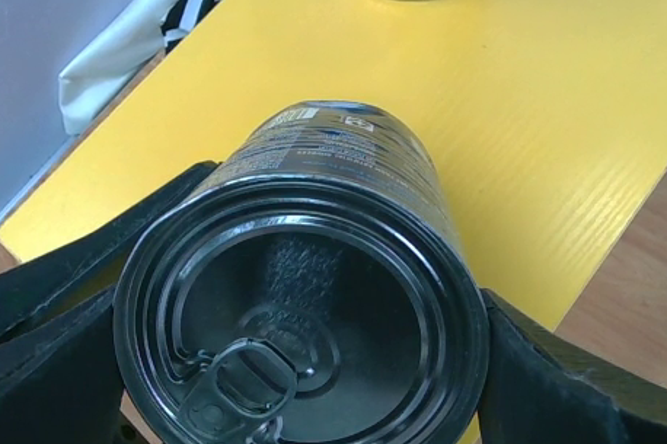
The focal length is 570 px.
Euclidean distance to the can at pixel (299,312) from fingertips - 2.9 centimetres.
